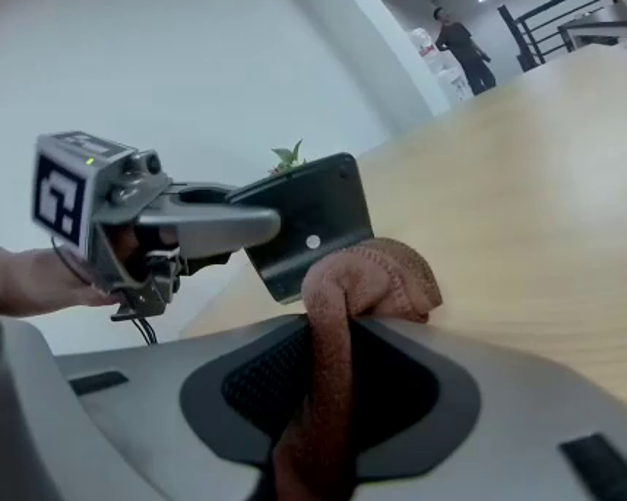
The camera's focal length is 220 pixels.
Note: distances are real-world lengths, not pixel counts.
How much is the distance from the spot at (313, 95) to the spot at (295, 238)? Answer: About 1.018 metres apart.
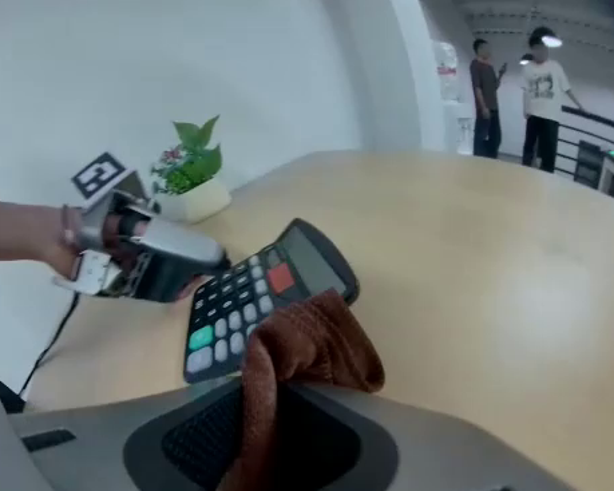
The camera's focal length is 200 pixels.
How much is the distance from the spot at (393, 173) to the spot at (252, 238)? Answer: About 0.305 metres apart.
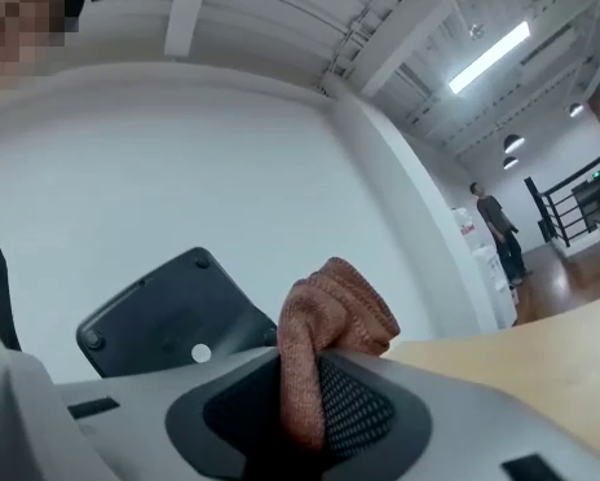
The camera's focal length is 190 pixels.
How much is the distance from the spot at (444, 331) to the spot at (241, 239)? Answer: About 1.472 metres apart.
